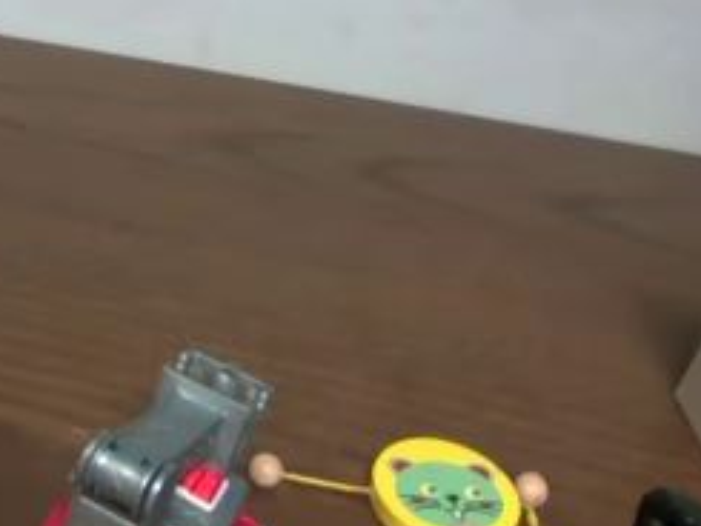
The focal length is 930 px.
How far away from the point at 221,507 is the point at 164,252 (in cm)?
21.5

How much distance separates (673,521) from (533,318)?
361 millimetres

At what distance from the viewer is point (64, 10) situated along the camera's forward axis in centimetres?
58.0

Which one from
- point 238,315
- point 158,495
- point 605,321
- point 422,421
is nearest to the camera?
point 158,495

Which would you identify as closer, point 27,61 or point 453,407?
point 453,407

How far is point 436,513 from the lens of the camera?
32.3cm

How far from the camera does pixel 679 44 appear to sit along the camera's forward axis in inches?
23.89

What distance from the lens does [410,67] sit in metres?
0.61

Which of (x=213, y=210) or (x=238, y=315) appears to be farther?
(x=213, y=210)

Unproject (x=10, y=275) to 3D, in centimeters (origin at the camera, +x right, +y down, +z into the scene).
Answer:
(-14.8, 0.6, 38.7)

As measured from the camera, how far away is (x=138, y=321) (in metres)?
0.38

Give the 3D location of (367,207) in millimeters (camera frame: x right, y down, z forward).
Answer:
(7, -30, 502)

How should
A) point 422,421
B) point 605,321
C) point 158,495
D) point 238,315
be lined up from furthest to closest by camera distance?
point 605,321, point 238,315, point 422,421, point 158,495

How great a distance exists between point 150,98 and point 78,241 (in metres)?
0.17

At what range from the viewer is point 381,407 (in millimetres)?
375

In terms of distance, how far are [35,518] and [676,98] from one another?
1.610 ft

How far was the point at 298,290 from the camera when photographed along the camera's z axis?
16.77 inches

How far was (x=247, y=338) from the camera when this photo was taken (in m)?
0.39

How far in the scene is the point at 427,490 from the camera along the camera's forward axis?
1.084ft

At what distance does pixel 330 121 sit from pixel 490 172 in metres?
0.10

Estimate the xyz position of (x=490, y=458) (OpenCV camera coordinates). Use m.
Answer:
(0.049, 0.072, 0.366)

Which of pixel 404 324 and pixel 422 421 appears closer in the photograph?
pixel 422 421

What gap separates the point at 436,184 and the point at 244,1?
171mm
